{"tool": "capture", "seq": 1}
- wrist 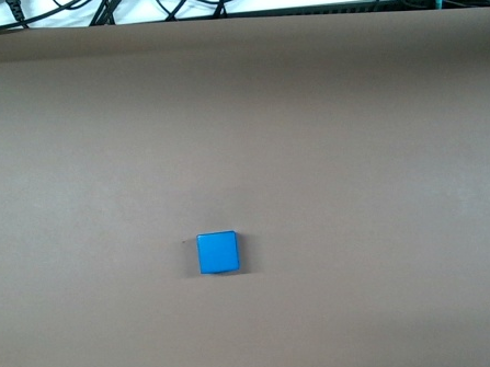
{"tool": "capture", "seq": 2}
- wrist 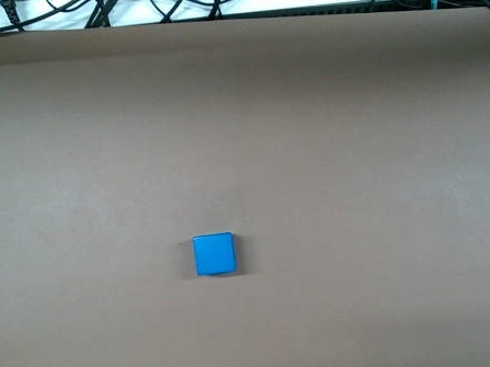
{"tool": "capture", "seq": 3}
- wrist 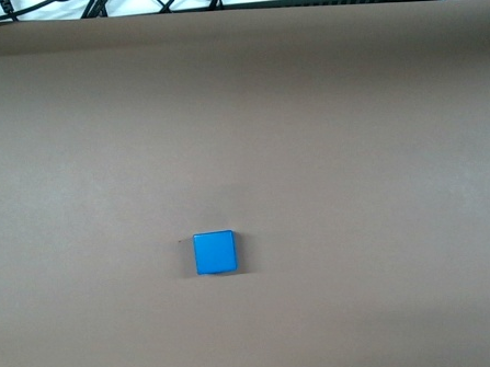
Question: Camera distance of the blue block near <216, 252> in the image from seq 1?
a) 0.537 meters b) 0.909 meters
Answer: a)

